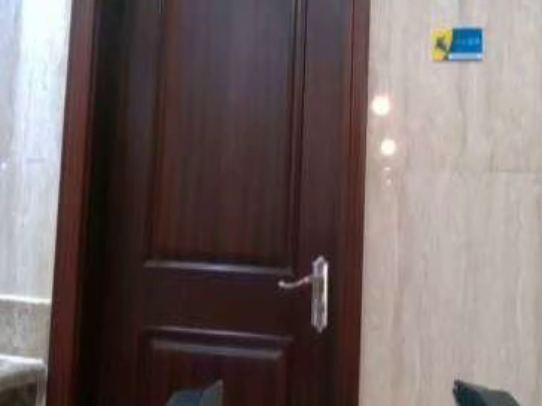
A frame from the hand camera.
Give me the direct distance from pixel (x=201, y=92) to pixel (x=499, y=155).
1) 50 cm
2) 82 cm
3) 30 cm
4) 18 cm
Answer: 2) 82 cm
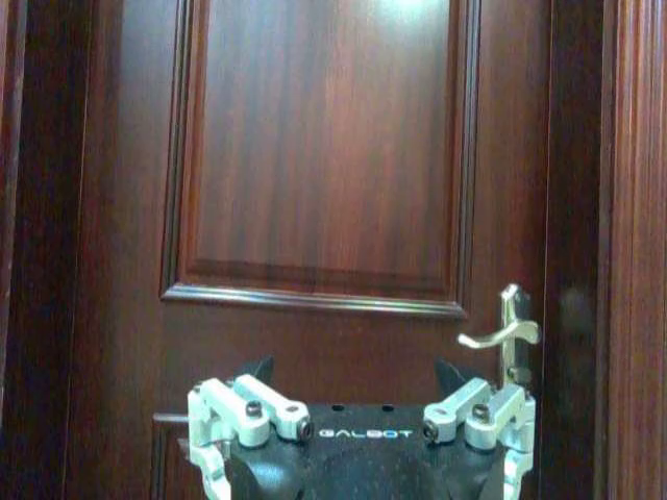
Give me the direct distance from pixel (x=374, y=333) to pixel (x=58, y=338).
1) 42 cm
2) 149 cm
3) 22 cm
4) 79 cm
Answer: 1) 42 cm
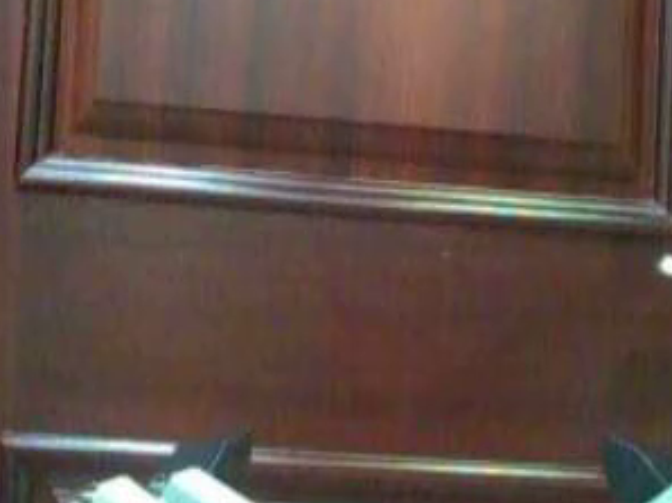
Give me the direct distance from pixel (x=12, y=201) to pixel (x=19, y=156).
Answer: 2 cm
